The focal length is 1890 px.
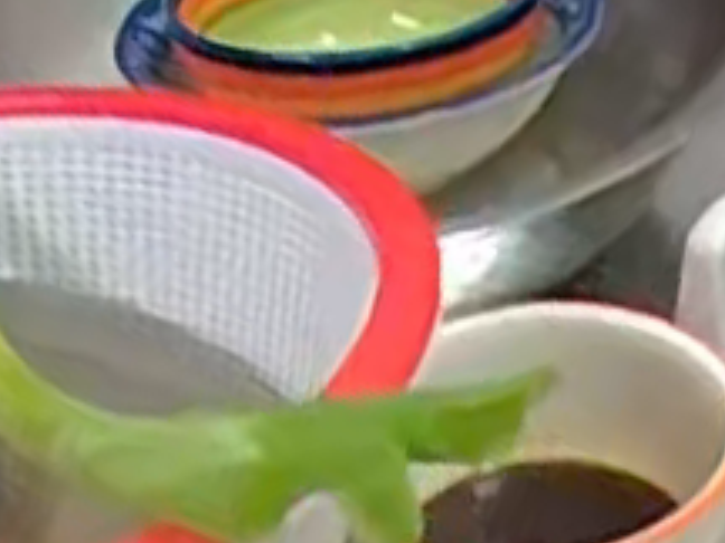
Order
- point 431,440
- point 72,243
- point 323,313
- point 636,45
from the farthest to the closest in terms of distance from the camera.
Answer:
1. point 636,45
2. point 72,243
3. point 323,313
4. point 431,440

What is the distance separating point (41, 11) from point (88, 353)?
267 millimetres

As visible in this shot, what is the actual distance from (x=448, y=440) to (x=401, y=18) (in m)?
0.483

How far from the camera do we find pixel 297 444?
0.281m

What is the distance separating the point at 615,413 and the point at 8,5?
0.322 meters

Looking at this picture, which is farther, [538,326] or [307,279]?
[538,326]

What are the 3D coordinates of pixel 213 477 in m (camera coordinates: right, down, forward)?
(-0.022, 0.031, 0.287)

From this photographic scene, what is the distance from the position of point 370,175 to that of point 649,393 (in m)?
0.132

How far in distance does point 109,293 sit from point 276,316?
5.5 centimetres

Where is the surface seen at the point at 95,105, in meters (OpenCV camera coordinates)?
(-0.069, -0.043, 0.495)

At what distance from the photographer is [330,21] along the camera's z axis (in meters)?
0.746

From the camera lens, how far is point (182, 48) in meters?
0.680

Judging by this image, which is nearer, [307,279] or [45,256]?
[307,279]

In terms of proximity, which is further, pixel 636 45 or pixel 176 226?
pixel 636 45

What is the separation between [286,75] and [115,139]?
0.582ft

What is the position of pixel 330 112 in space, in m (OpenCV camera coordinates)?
(-0.011, -0.055, 0.658)

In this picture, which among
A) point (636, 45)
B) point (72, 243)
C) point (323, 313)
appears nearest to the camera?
point (323, 313)

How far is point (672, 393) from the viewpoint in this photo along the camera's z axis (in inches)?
20.72

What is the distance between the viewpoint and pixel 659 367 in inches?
20.68

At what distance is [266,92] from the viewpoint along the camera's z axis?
66.8 cm

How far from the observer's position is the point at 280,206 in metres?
0.464

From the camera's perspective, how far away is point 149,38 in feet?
2.279

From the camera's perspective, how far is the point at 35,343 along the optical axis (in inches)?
19.89
